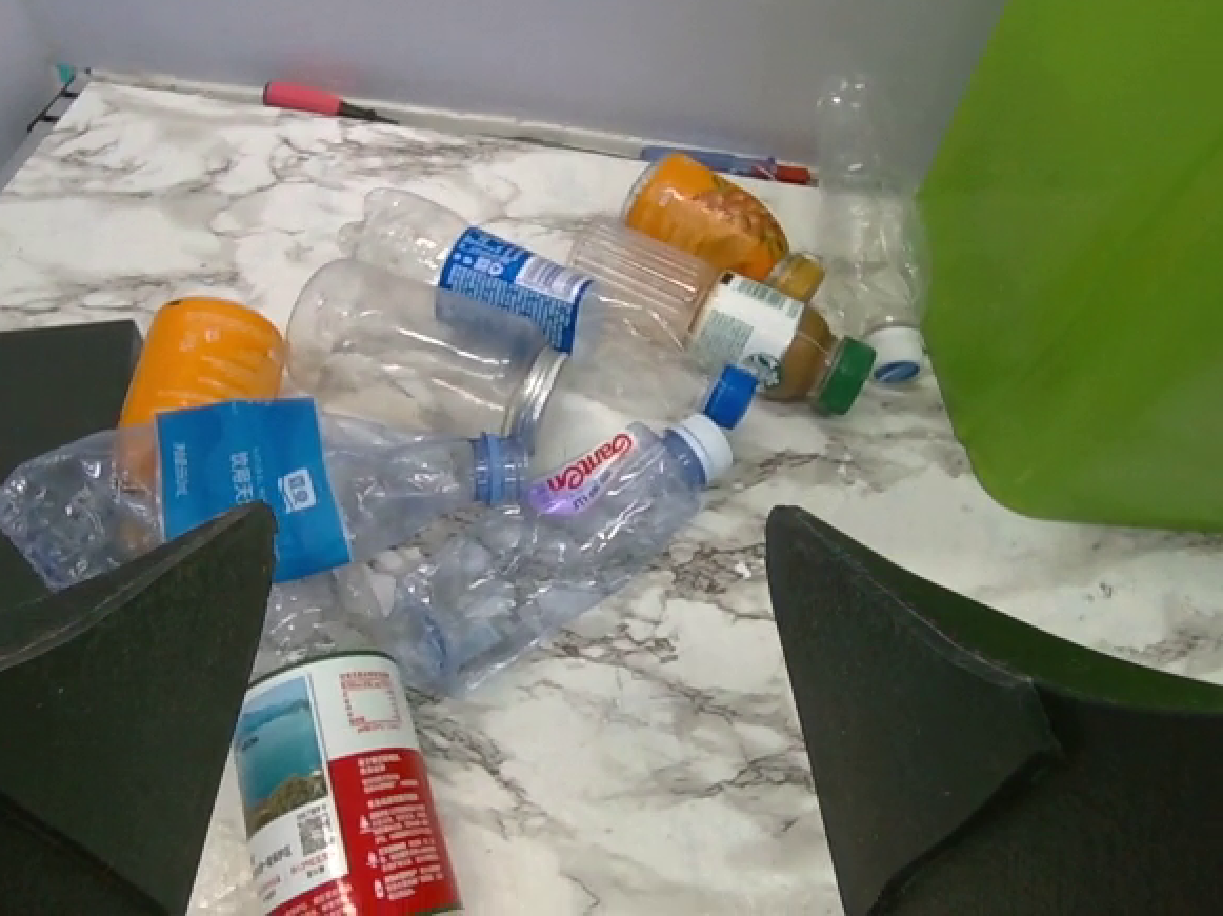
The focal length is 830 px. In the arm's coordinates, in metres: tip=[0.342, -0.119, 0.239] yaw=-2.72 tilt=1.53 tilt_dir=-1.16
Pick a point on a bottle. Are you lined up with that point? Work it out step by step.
Bottle: at (350, 489)
Where the gripper would land if lowered vertically: (477, 809)
Error right in the picture: about -0.058 m
Error up in the picture: about 0.105 m
Picture right, in the arm's axes = (cos(yaw), sin(yaw)) = (cos(-2.72), sin(-2.72)) = (-0.912, -0.409)
Picture up, in the arm's axes = (-sin(yaw), cos(yaw)) = (0.409, -0.912)
Move = error right * picture right + error up * picture up = -0.058 * (-0.912, -0.409) + 0.105 * (0.409, -0.912) = (0.096, -0.072) m
Target = tip + move = (0.342, -0.119) + (0.096, -0.072) = (0.438, -0.191) m
Distance to move = sqrt(0.096^2 + (-0.072)^2) = 0.120 m
Lined up (within 0.02 m)? 0.120 >= 0.02, so no
